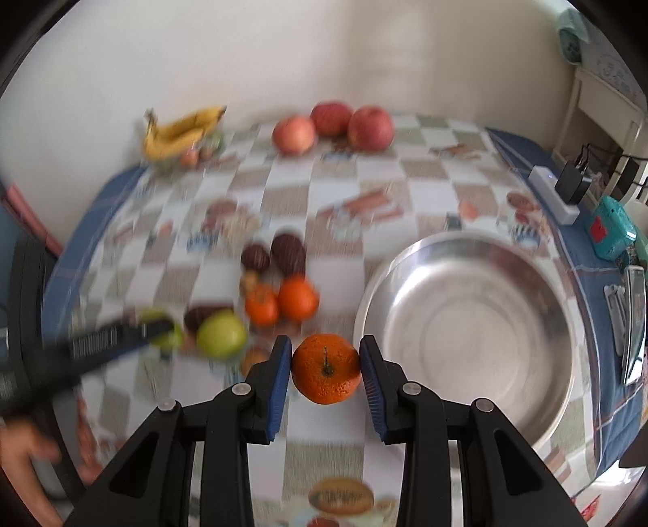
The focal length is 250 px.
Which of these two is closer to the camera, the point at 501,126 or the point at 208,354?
the point at 208,354

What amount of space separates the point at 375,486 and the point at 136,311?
0.339 meters

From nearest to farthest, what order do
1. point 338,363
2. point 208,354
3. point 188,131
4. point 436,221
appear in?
point 338,363 → point 208,354 → point 436,221 → point 188,131

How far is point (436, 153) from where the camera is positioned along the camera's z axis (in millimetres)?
350

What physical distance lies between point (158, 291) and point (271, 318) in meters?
0.178

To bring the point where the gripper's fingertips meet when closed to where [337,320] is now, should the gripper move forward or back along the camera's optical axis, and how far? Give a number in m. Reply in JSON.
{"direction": "forward", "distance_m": 0.101}

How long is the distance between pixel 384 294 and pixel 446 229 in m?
0.127

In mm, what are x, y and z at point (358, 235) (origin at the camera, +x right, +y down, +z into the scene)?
(40, -48, 274)

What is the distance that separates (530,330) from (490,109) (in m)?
0.492

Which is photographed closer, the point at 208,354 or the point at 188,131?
the point at 208,354

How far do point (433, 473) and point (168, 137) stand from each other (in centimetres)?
61.3

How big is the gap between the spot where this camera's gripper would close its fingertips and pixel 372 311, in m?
0.084

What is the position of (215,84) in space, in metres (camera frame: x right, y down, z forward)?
(-0.232, -0.420, 0.377)

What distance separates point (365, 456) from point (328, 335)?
12.8 centimetres

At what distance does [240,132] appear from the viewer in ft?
1.536

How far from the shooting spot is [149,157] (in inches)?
15.13

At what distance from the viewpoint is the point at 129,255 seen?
12.58 inches

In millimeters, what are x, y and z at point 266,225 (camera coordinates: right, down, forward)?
(-70, -66, 300)

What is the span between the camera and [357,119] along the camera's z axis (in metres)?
0.323

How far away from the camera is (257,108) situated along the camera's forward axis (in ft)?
1.433

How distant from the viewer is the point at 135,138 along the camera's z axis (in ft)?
1.504

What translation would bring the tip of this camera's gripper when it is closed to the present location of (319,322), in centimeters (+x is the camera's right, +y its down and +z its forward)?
(-0.4, 0.5, 10.1)

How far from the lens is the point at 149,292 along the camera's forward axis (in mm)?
275

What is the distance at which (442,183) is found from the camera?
29.5cm

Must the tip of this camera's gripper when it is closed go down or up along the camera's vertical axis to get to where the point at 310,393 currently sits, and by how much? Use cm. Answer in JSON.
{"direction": "down", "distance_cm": 1.8}

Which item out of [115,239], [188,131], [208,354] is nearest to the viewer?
[208,354]

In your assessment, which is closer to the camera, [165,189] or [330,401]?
[330,401]
